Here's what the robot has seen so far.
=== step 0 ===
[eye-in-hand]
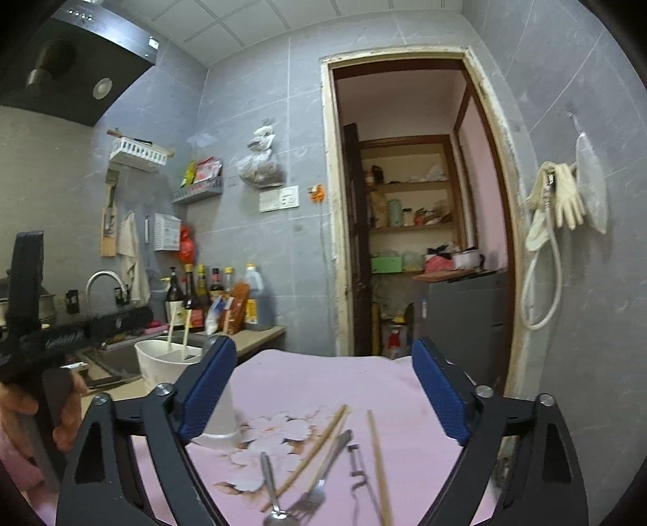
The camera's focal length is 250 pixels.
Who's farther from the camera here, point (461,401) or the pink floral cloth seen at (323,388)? The pink floral cloth seen at (323,388)
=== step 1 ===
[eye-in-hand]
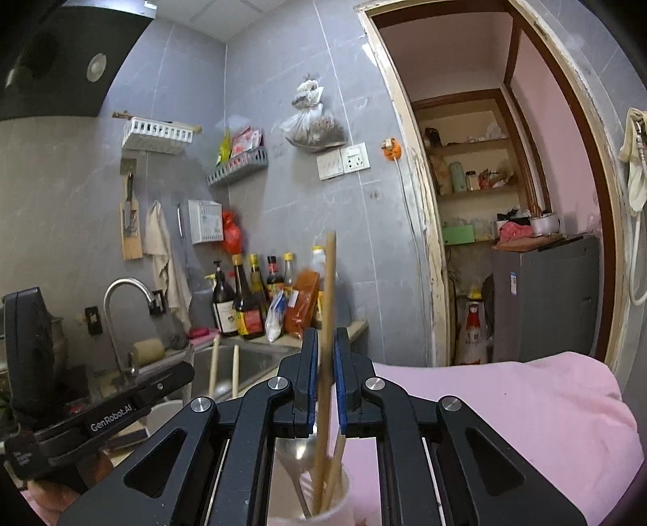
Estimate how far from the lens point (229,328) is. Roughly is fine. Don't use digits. Seventy-eight centimetres
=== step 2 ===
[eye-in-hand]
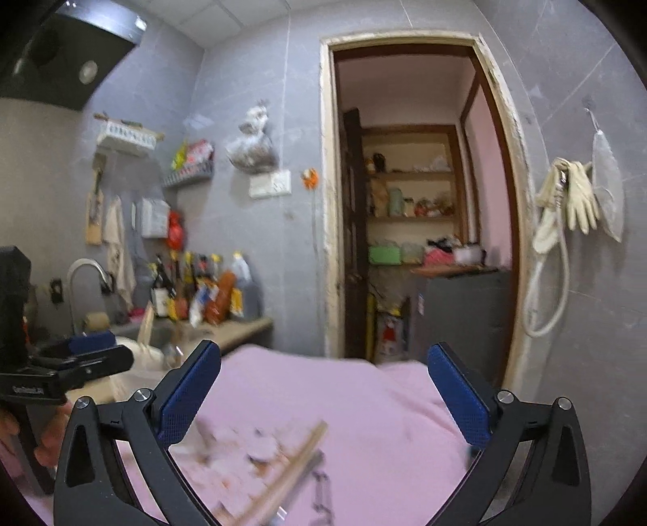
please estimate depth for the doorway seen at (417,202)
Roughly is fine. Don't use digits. One hundred ninety-four centimetres
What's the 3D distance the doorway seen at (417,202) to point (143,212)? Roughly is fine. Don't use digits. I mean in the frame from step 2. One hundred ninety-four centimetres
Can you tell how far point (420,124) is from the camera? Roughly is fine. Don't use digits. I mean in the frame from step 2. One hundred seventy-six centimetres
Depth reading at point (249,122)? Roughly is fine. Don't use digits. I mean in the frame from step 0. One hundred centimetres
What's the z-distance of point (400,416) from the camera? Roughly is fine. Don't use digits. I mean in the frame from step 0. Thirty-one centimetres
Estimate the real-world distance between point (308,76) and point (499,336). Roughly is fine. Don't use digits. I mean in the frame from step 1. One hundred fifty-eight centimetres
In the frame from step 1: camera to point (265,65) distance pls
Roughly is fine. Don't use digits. Eighty-two centimetres
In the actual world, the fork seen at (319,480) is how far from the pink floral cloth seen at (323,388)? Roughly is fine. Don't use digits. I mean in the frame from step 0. Twenty-three centimetres
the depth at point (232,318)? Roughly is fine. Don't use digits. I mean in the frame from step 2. Eighty-six centimetres
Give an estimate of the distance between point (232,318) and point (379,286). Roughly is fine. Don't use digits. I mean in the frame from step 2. One hundred forty-nine centimetres
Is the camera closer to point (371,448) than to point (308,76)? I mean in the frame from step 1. Yes
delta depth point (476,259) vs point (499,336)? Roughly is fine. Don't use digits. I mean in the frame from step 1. Fifty-five centimetres
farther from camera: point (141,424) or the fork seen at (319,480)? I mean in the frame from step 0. The fork seen at (319,480)
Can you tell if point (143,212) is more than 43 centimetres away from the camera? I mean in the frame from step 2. Yes
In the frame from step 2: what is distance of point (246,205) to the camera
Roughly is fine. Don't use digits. Ninety-two centimetres
